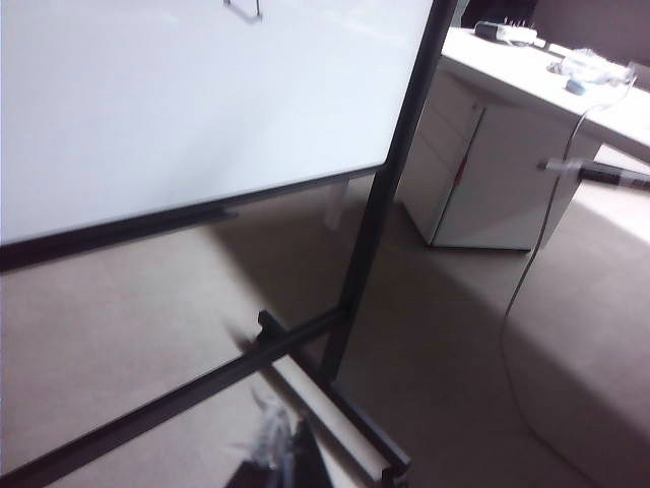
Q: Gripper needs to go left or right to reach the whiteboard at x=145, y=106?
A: left
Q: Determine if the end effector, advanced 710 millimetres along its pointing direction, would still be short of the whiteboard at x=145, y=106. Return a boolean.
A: false
